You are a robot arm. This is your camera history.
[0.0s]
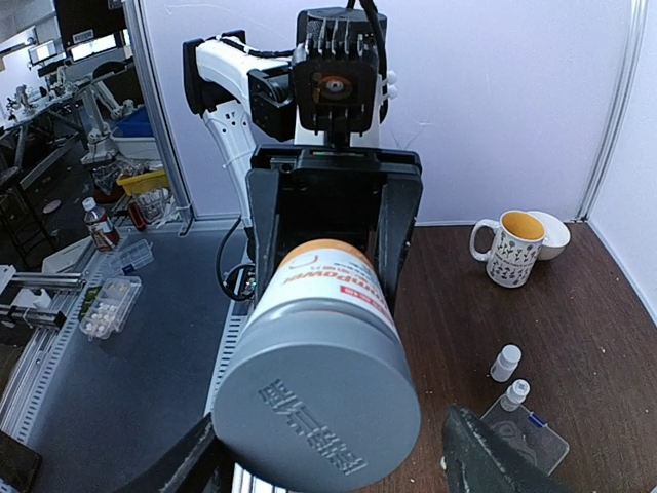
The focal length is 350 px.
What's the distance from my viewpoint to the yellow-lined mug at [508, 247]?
21.2 inches
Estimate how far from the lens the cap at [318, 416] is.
2.9 inches
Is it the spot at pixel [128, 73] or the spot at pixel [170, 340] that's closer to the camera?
The spot at pixel [170, 340]
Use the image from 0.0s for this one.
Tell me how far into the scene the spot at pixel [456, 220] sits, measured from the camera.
31.4 inches
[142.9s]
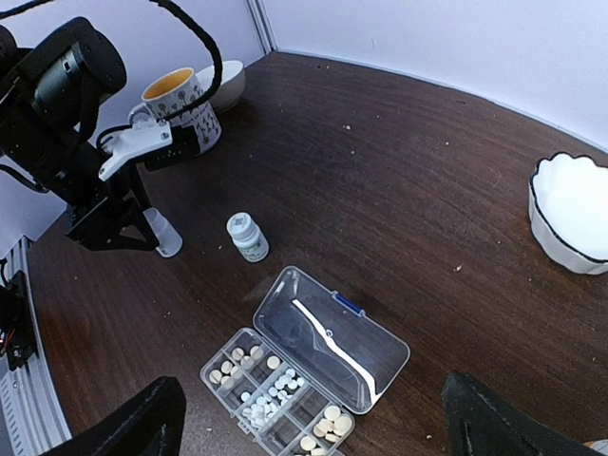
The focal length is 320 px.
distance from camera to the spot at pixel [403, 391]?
8.8 inches
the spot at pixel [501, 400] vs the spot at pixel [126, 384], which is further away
The spot at pixel [126, 384]
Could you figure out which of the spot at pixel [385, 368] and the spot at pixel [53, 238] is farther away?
The spot at pixel [53, 238]
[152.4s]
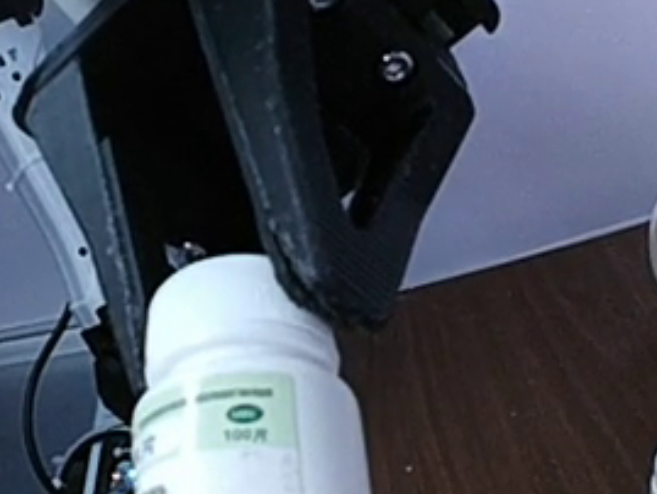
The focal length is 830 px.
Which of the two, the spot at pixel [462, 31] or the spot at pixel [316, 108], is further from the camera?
The spot at pixel [462, 31]
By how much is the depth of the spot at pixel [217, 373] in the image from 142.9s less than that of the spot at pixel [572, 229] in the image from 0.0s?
17.8 inches
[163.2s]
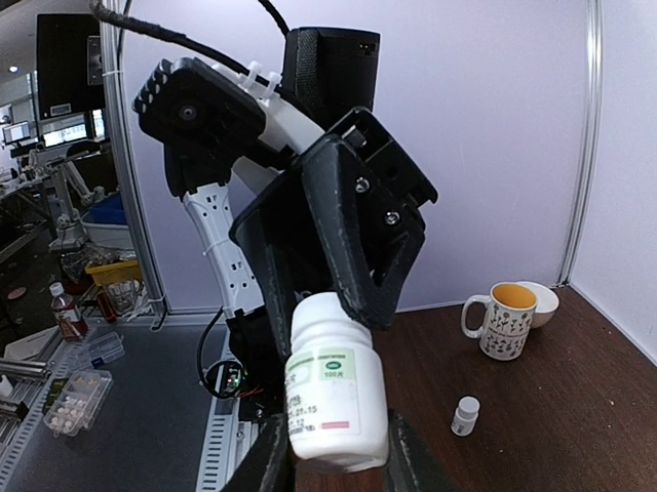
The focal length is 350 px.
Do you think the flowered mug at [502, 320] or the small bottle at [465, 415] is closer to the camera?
The small bottle
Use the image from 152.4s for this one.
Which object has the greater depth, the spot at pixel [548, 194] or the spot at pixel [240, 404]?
The spot at pixel [548, 194]
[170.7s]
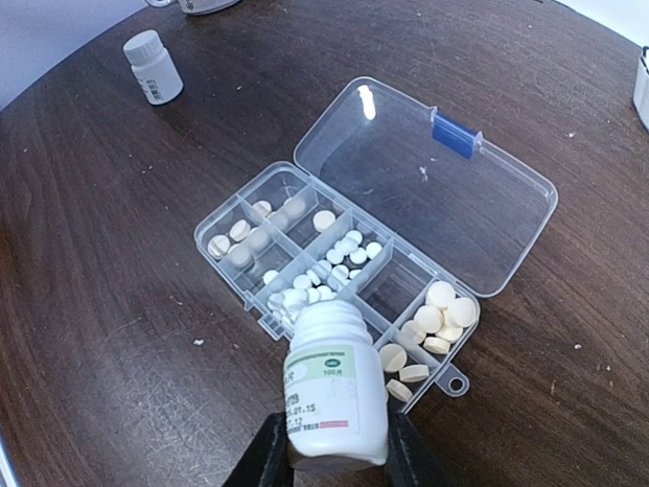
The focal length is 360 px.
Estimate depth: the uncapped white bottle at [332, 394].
3.2 inches
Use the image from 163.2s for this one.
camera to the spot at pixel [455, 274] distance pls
30.1 inches
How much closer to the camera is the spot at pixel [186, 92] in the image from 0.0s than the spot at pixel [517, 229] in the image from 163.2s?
11.3 inches
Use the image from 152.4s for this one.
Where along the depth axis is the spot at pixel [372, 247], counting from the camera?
5.0 inches
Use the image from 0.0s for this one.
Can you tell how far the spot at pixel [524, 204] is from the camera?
30.2 inches
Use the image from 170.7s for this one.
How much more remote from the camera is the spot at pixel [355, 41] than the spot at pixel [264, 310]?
5.2 inches
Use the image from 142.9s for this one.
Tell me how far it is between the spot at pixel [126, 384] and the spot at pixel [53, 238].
14.1 inches
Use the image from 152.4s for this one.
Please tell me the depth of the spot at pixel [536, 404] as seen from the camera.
22.3 inches
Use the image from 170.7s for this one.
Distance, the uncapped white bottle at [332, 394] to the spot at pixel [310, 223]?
4.3 inches
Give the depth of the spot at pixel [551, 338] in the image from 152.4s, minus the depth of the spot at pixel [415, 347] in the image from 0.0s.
4.1 inches
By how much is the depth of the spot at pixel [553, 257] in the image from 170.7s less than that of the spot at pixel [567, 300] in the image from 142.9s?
2.6 inches
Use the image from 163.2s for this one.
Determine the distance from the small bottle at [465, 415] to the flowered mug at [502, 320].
7.3 inches
